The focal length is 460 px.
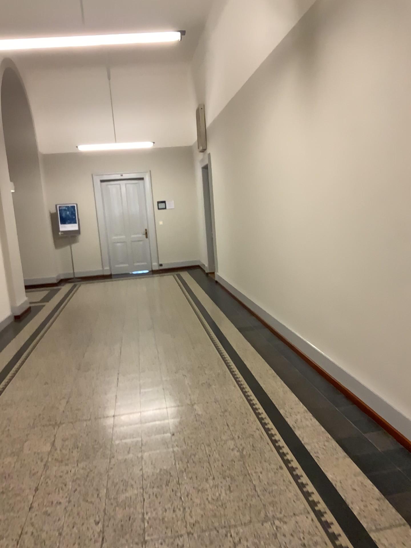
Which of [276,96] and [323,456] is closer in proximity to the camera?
[323,456]

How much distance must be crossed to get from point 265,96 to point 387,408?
3.41 meters

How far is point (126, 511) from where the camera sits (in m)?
2.35

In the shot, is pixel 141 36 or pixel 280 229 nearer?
pixel 141 36

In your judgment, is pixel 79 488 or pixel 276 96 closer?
pixel 79 488

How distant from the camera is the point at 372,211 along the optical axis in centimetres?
293

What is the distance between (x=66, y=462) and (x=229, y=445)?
40.3 inches

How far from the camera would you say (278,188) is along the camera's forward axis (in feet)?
15.7

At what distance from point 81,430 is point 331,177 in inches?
103

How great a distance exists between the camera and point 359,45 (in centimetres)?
289

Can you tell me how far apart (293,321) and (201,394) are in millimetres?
1417

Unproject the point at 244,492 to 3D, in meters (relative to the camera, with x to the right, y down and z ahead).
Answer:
(0.21, 1.19, 2.44)

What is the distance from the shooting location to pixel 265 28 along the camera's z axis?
4.58m

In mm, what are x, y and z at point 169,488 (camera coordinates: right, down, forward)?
(-195, 1211, 2521)

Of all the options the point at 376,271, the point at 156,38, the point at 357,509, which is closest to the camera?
the point at 357,509

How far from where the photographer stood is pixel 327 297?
377cm

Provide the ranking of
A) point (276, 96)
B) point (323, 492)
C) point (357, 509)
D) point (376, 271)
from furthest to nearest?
point (276, 96) → point (376, 271) → point (323, 492) → point (357, 509)

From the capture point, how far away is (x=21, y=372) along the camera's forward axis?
4.55m

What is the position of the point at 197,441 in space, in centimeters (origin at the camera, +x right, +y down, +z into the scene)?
(-5, 113, 300)

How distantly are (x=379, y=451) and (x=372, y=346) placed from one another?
682 millimetres

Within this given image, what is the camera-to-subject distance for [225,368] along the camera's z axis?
14.1 ft

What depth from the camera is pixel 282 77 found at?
4.35m

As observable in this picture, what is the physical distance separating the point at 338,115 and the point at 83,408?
2935 mm
